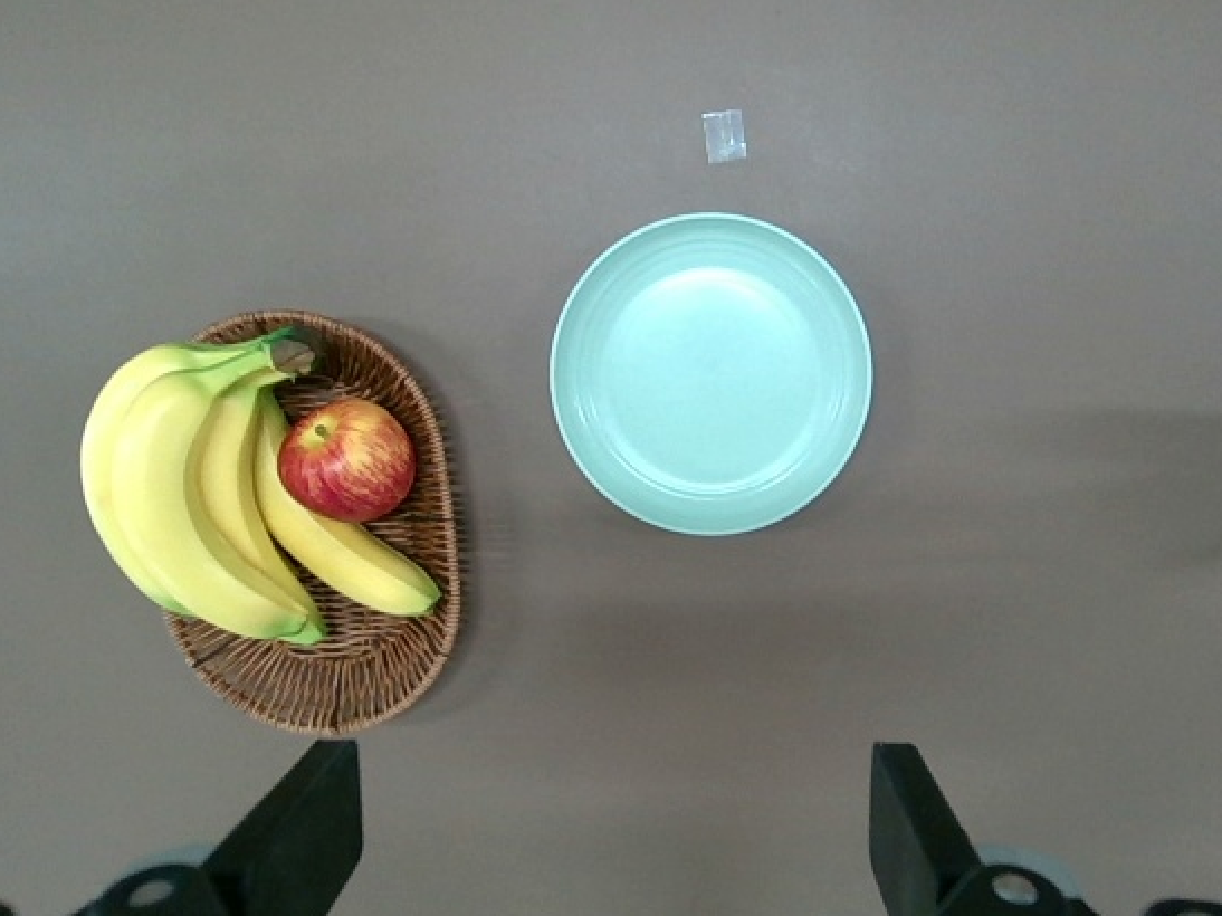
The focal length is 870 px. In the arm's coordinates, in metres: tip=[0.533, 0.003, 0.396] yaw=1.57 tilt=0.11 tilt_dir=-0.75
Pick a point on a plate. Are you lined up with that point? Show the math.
Plate: at (711, 376)
Where the gripper would land: (703, 427)
Gap right in the image ≈ 0.005 m
Gap up in the image ≈ 0.033 m
Image right, in the arm's axes = (cos(yaw), sin(yaw)) = (cos(1.57), sin(1.57)) = (0.001, 1.000)
Image up, in the arm's axes = (-sin(yaw), cos(yaw)) = (-1.000, 0.001)
Move = gap right * image right + gap up * image up = 0.005 * (0.001, 1.000) + 0.033 * (-1.000, 0.001) = (-0.033, 0.005) m
Goal = tip + move = (0.533, 0.003) + (-0.033, 0.005) = (0.500, 0.008) m
Distance to move = sqrt((-0.033)^2 + 0.005^2) = 0.033 m
Lined up (within 0.02 m)? 0.033 >= 0.02, so no
